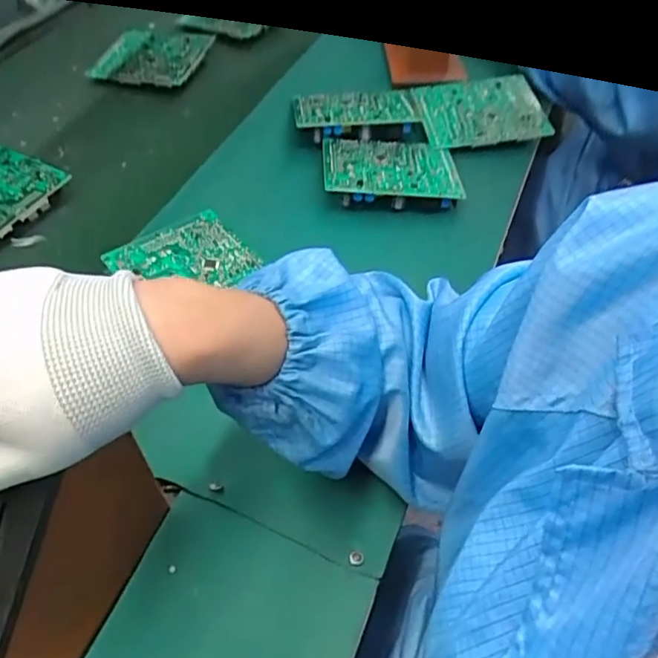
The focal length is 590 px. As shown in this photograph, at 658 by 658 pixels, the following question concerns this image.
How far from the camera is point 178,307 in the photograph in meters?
0.271

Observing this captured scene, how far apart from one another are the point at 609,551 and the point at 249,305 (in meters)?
0.194

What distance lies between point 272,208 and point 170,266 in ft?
0.805

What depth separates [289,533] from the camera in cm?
40.3

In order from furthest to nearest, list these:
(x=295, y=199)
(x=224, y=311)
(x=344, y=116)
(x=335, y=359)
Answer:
(x=295, y=199) > (x=344, y=116) > (x=335, y=359) > (x=224, y=311)

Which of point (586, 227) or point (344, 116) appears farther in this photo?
point (344, 116)

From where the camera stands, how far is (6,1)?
1.968ft

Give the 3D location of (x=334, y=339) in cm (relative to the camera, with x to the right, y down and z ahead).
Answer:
(0.3, 0.5, 32.0)

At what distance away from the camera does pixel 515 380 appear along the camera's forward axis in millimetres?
298

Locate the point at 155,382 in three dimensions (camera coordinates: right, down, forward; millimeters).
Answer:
(-75, 23, 256)

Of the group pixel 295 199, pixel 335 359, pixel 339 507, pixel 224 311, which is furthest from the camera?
pixel 295 199

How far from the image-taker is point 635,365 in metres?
0.225

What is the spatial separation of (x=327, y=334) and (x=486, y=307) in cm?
10.0

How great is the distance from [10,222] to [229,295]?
1.275 ft

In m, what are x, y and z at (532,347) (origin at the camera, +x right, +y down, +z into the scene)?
(0.098, 0.009, 0.285)

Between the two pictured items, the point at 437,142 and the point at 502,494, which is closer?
the point at 502,494

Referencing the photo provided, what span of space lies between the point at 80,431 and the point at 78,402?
1.3 cm

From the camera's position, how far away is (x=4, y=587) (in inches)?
10.84

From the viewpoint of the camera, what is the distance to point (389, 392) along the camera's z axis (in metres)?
0.362

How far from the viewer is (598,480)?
0.683 ft

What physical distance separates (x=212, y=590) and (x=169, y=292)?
214mm

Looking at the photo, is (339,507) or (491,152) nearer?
(339,507)

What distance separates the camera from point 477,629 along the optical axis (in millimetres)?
252
